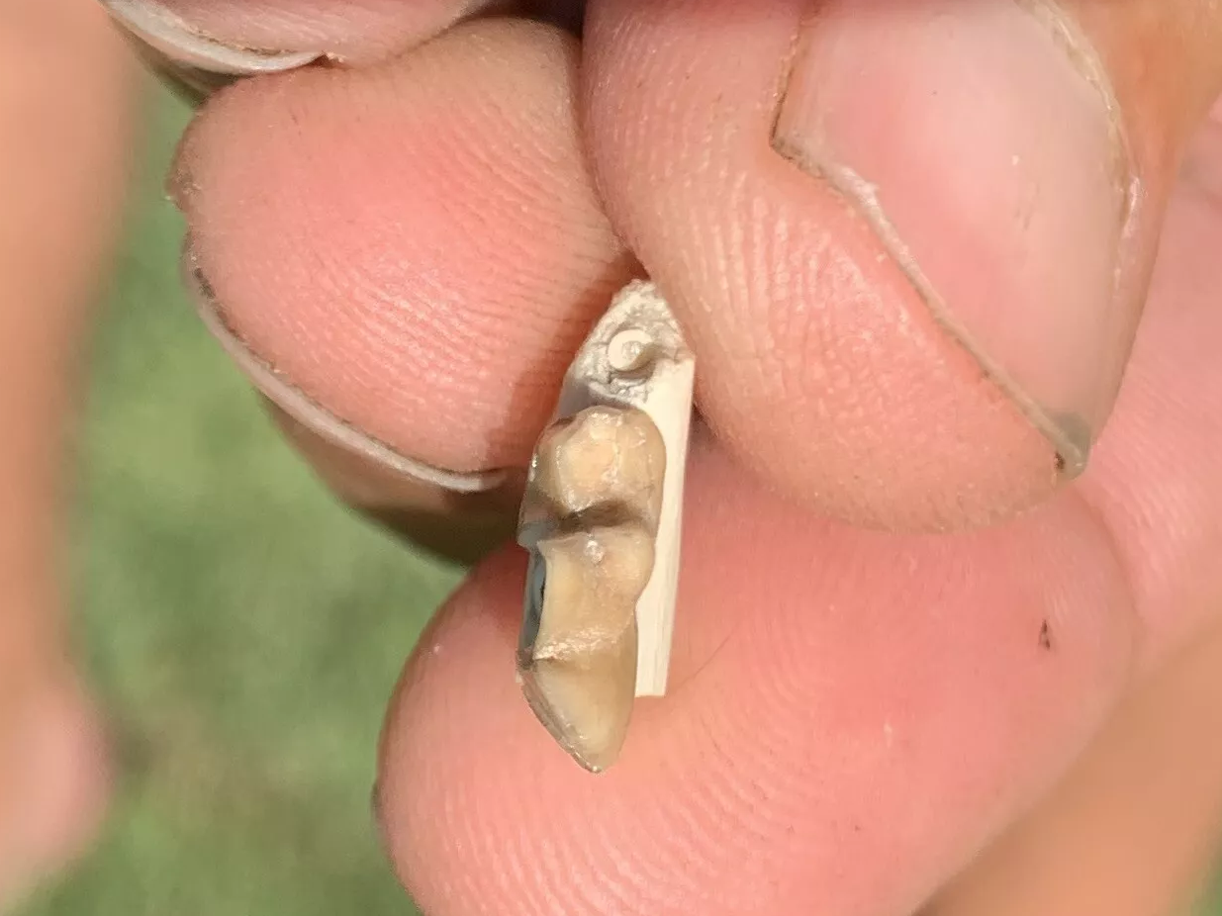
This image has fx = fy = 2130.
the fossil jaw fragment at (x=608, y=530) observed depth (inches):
2.4
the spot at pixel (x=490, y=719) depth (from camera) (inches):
2.8
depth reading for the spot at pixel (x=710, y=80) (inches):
2.4
